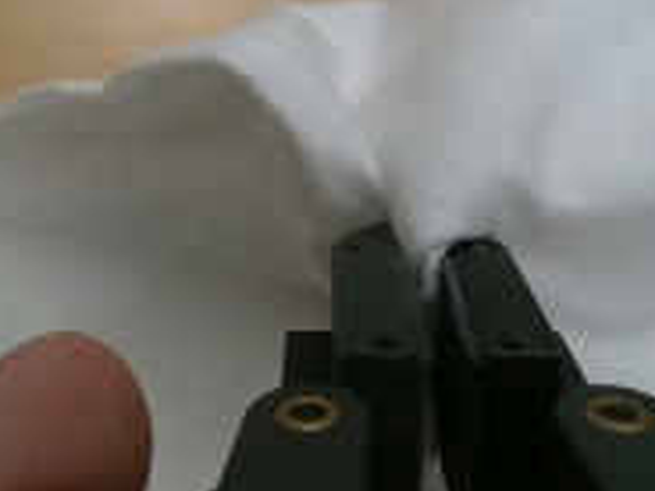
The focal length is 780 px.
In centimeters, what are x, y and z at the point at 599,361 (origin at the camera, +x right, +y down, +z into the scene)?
(5.5, 2.3, 15.5)

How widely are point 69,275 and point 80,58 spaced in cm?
5.4

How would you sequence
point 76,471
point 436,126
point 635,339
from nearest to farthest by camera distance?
point 76,471 < point 436,126 < point 635,339

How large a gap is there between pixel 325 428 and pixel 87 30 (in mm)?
149

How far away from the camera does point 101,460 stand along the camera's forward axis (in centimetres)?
6.8

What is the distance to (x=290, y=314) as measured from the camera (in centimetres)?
16.7

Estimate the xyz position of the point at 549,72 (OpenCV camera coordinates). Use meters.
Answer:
(0.044, -0.034, 0.153)

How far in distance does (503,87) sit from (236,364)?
79mm

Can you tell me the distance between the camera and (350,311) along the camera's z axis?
0.088 meters

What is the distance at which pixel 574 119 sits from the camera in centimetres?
14.6

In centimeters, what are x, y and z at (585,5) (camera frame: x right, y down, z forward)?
(5.7, -5.3, 16.9)

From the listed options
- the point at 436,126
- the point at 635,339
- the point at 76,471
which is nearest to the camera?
the point at 76,471

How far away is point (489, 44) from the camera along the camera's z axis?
0.495 ft

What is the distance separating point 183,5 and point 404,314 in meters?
0.138

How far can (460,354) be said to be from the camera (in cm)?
8.4

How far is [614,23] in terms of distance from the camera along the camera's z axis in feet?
0.555

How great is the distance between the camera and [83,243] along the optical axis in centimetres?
16.6

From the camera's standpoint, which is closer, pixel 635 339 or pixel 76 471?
pixel 76 471

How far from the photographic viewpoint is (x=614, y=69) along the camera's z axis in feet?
0.532

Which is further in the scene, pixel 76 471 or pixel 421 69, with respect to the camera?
pixel 421 69

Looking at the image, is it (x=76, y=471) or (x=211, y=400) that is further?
(x=211, y=400)

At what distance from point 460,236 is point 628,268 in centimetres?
5.7

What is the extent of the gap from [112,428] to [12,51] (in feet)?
0.456
